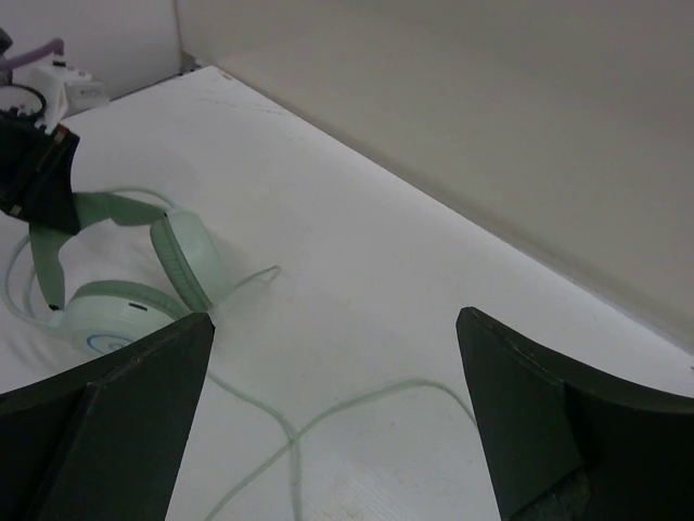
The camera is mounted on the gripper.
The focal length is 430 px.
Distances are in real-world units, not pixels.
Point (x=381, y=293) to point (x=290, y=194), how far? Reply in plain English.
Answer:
Close to 0.222 m.
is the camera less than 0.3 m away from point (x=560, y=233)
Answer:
No.
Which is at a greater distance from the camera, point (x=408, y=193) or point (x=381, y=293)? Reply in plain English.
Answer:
Point (x=408, y=193) is further.
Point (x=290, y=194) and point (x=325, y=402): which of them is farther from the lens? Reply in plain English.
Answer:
Point (x=290, y=194).
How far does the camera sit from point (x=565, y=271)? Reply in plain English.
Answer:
0.640 m from the camera.
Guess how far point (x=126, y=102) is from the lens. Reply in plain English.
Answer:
Around 0.771 m.
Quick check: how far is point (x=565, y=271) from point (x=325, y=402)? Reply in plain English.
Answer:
approx 0.416 m
